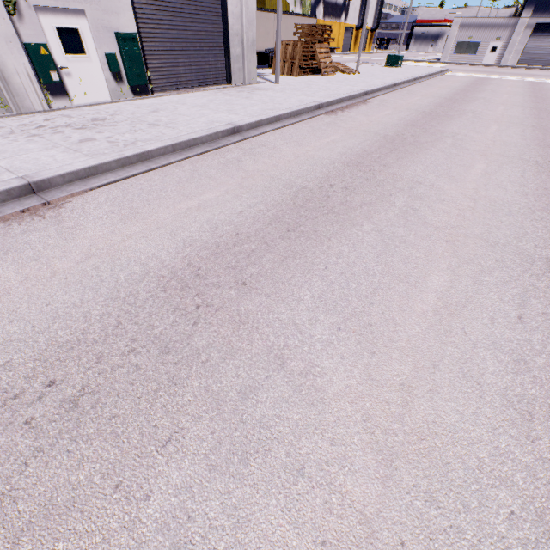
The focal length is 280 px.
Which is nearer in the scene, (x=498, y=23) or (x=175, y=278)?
(x=175, y=278)

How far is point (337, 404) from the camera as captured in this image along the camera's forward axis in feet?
6.95

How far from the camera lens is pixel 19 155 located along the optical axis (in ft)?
17.7

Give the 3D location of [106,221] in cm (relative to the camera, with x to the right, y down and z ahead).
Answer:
(-251, -80, 409)

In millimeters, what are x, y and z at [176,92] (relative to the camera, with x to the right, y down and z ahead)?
(-4442, -8244, 12414)

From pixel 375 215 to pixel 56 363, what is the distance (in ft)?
14.5

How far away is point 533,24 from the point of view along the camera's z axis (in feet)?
119

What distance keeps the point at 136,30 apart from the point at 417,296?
1360 cm

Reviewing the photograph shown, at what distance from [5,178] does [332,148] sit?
672 centimetres

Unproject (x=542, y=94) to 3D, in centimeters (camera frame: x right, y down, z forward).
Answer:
(1653, -1117, 1698)

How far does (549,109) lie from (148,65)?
59.0 ft

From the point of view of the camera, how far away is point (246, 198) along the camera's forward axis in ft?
15.8

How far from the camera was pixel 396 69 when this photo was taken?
86.5 ft

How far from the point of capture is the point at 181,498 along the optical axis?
5.46ft

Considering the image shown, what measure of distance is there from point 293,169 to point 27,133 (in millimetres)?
6380

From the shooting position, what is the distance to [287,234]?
3953 mm

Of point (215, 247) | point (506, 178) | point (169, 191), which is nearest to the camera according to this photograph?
point (215, 247)

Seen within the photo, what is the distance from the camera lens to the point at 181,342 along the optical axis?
2.51 m

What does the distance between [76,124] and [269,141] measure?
5.15 m

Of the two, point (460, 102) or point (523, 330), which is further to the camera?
point (460, 102)

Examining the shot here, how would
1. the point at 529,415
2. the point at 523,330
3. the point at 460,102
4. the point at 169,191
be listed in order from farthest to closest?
1. the point at 460,102
2. the point at 169,191
3. the point at 523,330
4. the point at 529,415

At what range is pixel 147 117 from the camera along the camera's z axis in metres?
8.15

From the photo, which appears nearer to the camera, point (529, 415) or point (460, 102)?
point (529, 415)
